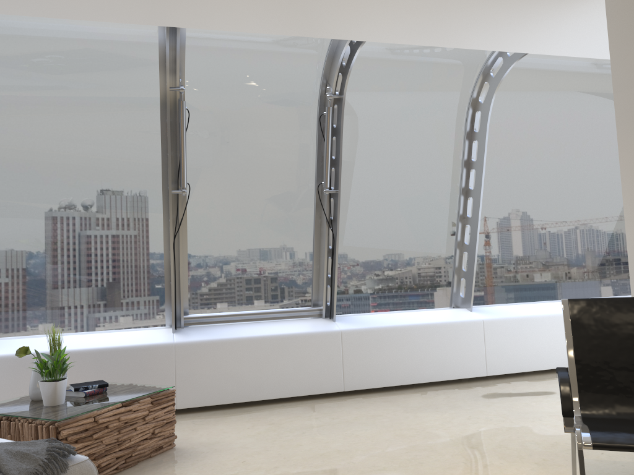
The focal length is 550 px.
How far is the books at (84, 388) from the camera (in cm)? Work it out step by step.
Endpoints: (66, 392), (108, 386)
Actual span ≈ 29.0 cm
Span in pixels = √((108 − 66)² + (392 − 386)²) = 42 px
Distance from the camera = focal length × actual span ÷ span in pixels = 550 × 29.0 ÷ 42 = 379.8 cm
